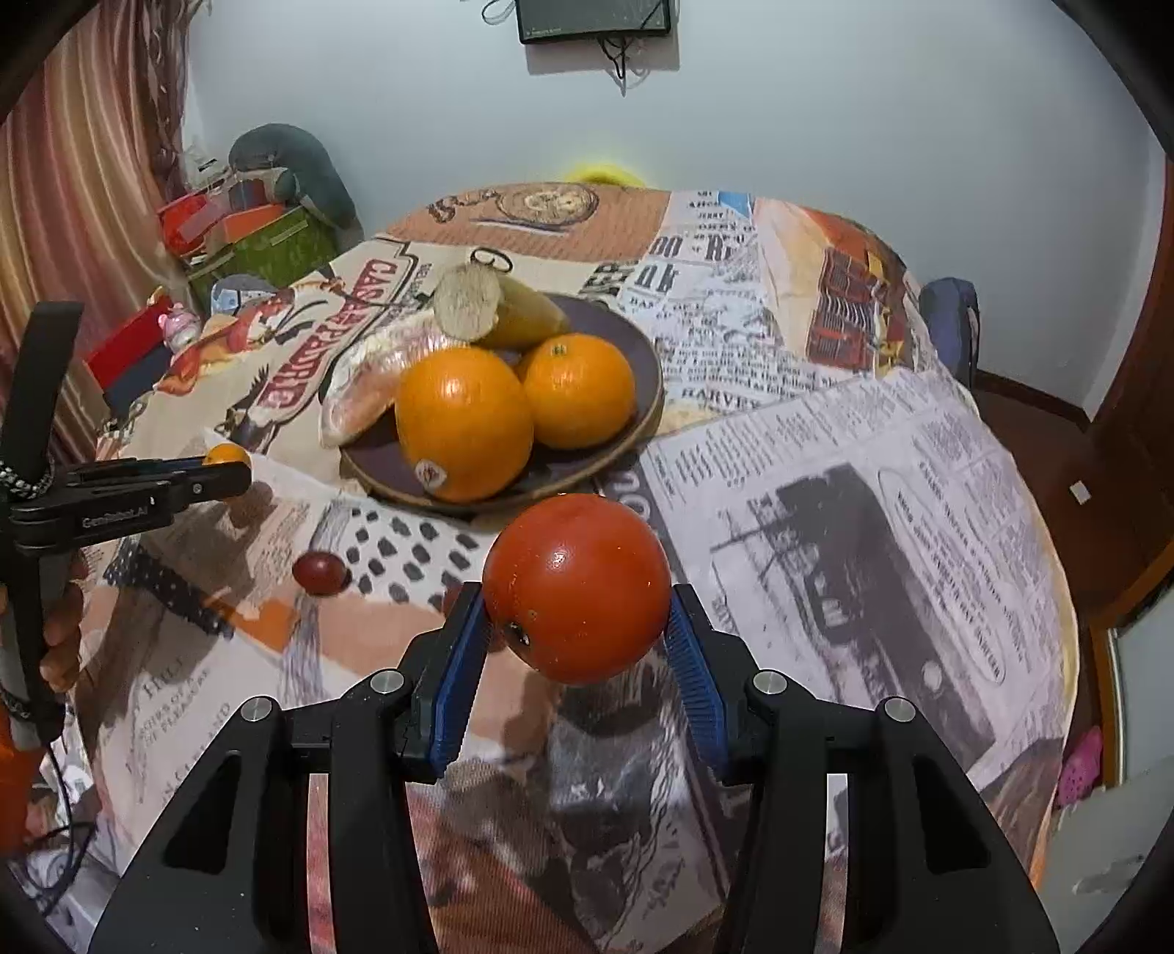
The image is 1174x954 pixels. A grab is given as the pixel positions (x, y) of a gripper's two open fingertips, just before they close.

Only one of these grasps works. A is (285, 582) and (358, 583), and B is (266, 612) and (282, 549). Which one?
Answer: A

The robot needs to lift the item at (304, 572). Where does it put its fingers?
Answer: [[265, 597], [387, 556]]

